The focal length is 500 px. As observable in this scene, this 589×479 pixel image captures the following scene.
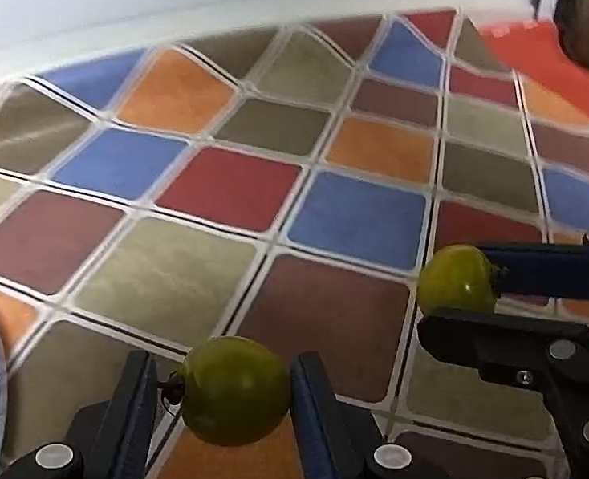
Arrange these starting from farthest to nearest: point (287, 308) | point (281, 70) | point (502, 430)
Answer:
point (281, 70)
point (287, 308)
point (502, 430)

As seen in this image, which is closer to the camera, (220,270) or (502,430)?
(502,430)

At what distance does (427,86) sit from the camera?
0.407 meters

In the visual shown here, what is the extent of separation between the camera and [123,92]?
0.322m

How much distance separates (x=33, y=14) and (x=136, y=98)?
99mm

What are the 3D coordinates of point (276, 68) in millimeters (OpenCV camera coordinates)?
(-12, -134, 370)

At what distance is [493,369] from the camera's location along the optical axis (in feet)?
0.410

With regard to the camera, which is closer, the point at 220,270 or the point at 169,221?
the point at 220,270

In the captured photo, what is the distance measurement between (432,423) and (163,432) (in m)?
0.104

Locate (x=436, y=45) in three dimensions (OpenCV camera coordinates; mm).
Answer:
(145, -189, 448)

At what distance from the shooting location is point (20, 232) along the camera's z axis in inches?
9.30

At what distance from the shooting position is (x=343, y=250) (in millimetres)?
247

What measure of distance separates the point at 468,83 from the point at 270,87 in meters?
0.190

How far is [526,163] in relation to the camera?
33.0cm

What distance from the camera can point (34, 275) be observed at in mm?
215

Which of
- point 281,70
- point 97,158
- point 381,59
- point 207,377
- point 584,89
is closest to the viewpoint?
point 207,377

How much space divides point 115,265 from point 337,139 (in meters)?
0.172

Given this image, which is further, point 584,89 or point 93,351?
point 584,89

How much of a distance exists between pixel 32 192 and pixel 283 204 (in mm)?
149

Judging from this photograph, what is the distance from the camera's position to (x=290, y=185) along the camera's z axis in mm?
283

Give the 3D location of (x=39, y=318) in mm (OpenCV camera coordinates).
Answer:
(-113, 36, 197)

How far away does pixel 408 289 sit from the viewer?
23.1 centimetres

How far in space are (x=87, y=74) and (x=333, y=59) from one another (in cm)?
19.9
